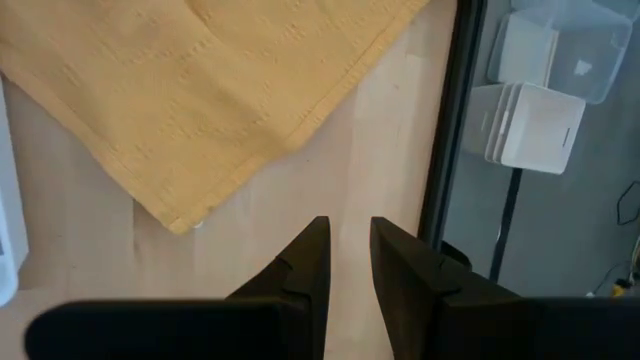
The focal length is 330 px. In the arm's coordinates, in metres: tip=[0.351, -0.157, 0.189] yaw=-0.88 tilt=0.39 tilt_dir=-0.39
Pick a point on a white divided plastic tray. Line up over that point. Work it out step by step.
White divided plastic tray: at (16, 230)
Where the gripper would land: (257, 163)
Gap right in the picture ~ -0.163 m
Gap up in the picture ~ -0.034 m
Picture right, in the arm's axes = (cos(yaw), sin(yaw)) = (cos(-0.88), sin(-0.88)) = (0.637, -0.771)
Picture up, in the arm's axes = (-sin(yaw), cos(yaw)) = (0.771, 0.637)
Move = gap right * picture right + gap up * picture up = -0.163 * (0.637, -0.771) + (-0.034) * (0.771, 0.637) = (-0.130, 0.104) m
Goal = tip + move = (0.351, -0.157) + (-0.130, 0.104) = (0.221, -0.053) m
Length of the move = sqrt((-0.130)**2 + 0.104**2) = 0.166 m
Already lined up (within 0.02 m)? 0.166 >= 0.02, so no
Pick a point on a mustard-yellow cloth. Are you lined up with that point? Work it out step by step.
Mustard-yellow cloth: at (194, 85)
Where the gripper would land: (257, 163)
Gap right in the picture ~ -0.047 m
Gap up in the picture ~ 0.064 m
Picture right, in the arm's axes = (cos(yaw), sin(yaw)) = (cos(-0.88), sin(-0.88)) = (0.637, -0.771)
Picture up, in the arm's axes = (-sin(yaw), cos(yaw)) = (0.771, 0.637)
Move = gap right * picture right + gap up * picture up = -0.047 * (0.637, -0.771) + 0.064 * (0.771, 0.637) = (0.019, 0.077) m
Goal = tip + move = (0.351, -0.157) + (0.019, 0.077) = (0.370, -0.080) m
Length of the move = sqrt(0.019**2 + 0.077**2) = 0.079 m
Lined up (within 0.02 m)? 0.079 >= 0.02, so no
